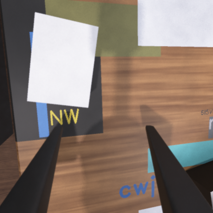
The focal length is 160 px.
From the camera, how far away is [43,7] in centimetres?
14.1

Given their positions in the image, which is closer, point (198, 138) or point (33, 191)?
point (33, 191)

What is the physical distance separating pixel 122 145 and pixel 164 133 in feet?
0.165

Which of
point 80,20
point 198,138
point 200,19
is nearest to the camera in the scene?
point 80,20

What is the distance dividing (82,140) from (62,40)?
9.8cm

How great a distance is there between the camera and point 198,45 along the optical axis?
0.181m

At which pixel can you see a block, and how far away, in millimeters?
(61, 61), 105 millimeters

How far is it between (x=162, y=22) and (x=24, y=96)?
0.153 meters

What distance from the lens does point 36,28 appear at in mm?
99

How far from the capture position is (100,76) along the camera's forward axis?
160mm

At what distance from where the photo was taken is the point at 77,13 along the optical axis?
0.484 ft

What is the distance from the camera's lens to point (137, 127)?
17.7cm

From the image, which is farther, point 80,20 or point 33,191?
point 80,20

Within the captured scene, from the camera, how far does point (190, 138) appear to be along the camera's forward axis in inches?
7.67

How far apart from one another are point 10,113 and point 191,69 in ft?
3.340

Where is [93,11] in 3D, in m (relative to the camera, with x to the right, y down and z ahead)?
(-0.013, -0.087, 0.151)

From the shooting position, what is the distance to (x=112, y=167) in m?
0.176

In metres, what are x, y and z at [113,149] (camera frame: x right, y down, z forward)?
(0.007, 0.046, 0.174)
